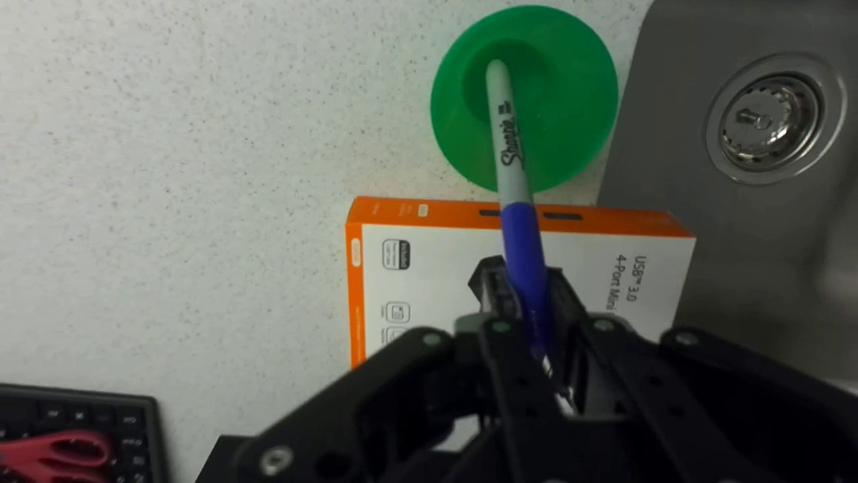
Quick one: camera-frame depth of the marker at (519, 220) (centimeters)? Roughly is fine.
That's 17 centimeters.

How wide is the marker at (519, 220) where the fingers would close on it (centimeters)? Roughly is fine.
Close to 1 centimeter.

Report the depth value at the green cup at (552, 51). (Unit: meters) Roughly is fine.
About 0.20 meters from the camera.

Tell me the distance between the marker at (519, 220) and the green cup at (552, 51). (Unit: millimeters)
They're about 79 millimeters apart.

